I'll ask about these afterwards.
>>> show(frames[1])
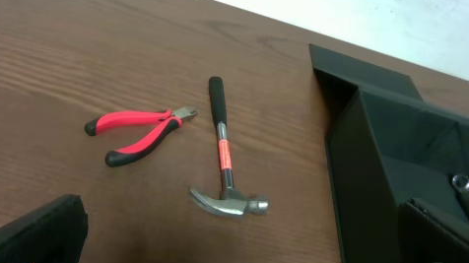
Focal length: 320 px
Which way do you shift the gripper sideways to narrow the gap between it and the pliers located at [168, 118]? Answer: left
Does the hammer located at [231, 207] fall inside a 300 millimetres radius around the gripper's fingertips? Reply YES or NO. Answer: YES
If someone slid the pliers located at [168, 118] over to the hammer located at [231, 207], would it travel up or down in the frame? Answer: down
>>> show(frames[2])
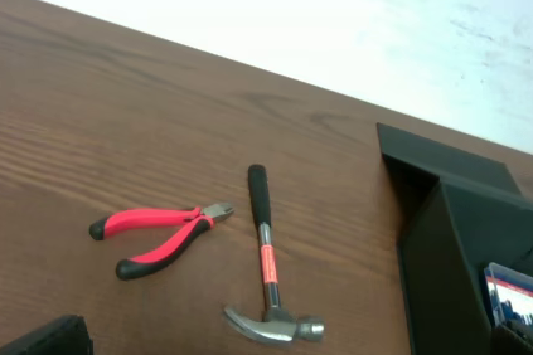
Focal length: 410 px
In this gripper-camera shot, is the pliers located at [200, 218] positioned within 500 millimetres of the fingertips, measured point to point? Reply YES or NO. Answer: YES
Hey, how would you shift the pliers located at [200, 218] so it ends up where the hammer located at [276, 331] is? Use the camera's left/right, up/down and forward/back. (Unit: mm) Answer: right 60; down 70; back 53
